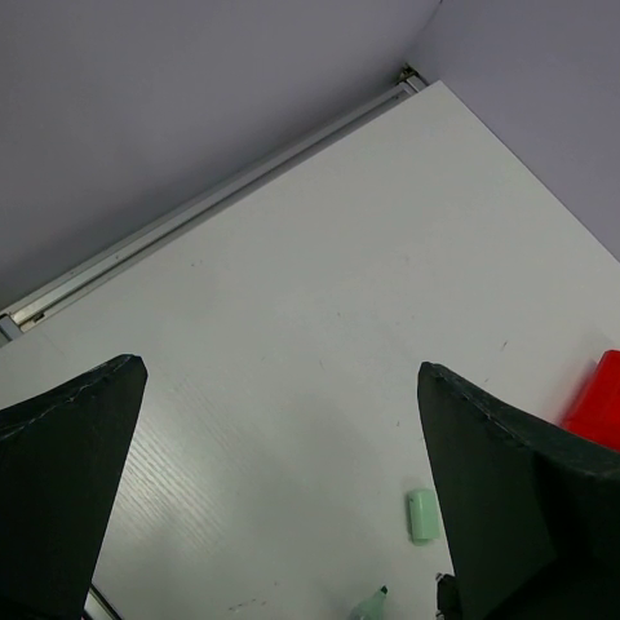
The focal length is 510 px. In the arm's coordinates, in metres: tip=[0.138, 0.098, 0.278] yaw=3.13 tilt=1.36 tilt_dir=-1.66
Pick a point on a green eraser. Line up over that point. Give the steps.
Green eraser: at (423, 509)
Where the gripper would land: (161, 486)
Error right in the image ≈ 0.215 m
Error up in the image ≈ -0.009 m
Image right, in the arm's axes = (cos(yaw), sin(yaw)) = (cos(3.13), sin(3.13)) = (-1.000, 0.012)
Image up, in the arm's axes = (-sin(yaw), cos(yaw)) = (-0.012, -1.000)
Move = error right · image right + error up · image up = 0.215 · (-1.000, 0.012) + (-0.009) · (-0.012, -1.000) = (-0.215, 0.012) m
Target = tip + move = (0.138, 0.098) + (-0.215, 0.012) = (-0.077, 0.110) m
Length of the move = √((-0.215)² + 0.012²) = 0.215 m
Already lined up (within 0.02 m)? 0.215 ≥ 0.02, so no
